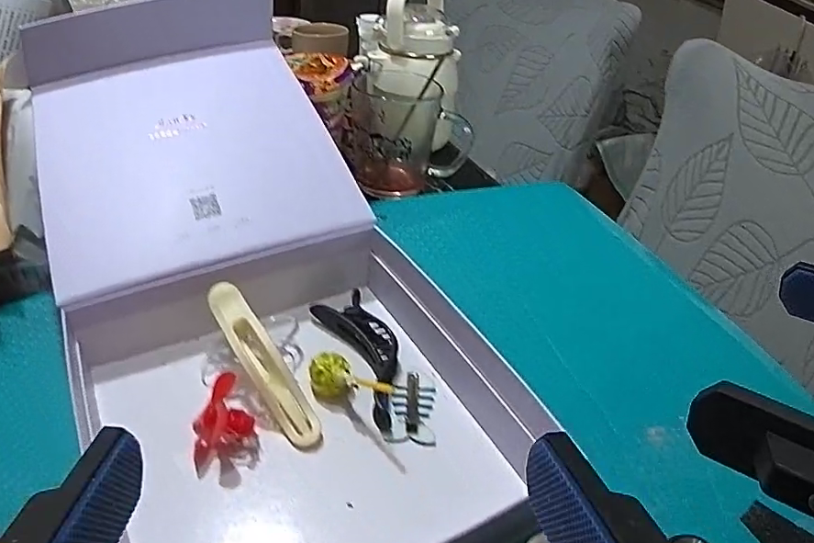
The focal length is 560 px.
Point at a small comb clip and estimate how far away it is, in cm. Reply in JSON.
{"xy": [415, 403], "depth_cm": 33.1}
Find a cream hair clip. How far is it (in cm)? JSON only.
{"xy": [263, 380], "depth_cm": 31.4}
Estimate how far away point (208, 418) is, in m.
0.298
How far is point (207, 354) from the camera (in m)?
0.366
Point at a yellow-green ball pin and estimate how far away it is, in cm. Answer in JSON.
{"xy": [332, 373], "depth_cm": 32.8}
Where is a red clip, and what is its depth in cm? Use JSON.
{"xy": [222, 435], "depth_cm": 29.6}
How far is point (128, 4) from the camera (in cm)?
40.4
